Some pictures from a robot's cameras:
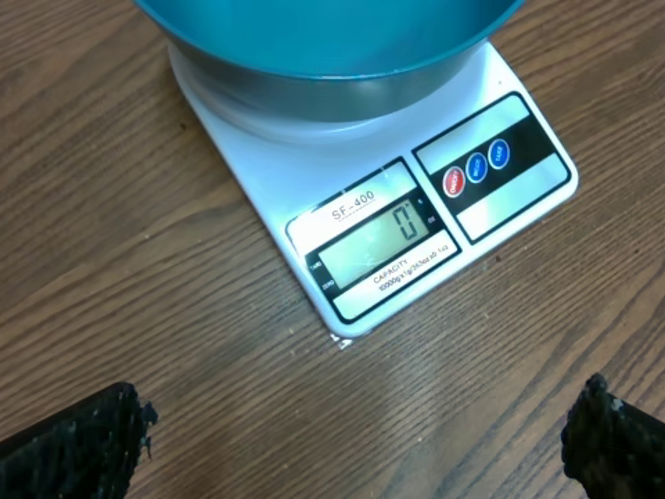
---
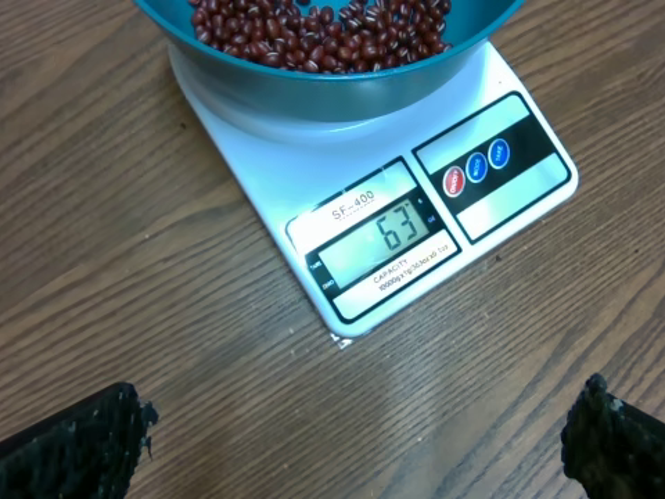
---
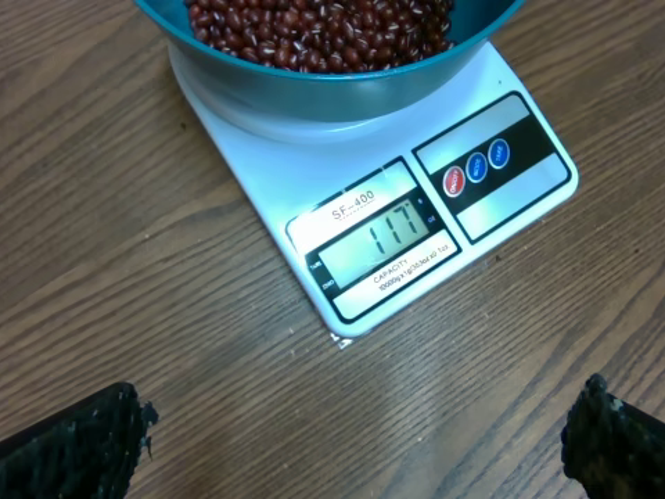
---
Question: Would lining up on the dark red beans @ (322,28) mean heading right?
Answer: Nope.

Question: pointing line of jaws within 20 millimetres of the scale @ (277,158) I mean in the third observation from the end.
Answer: Nope.

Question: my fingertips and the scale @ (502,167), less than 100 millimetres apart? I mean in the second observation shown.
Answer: Nope.

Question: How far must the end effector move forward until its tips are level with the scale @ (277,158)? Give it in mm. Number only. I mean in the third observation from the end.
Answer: 143

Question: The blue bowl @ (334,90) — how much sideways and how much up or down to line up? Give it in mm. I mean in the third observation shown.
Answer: left: 9 / up: 54

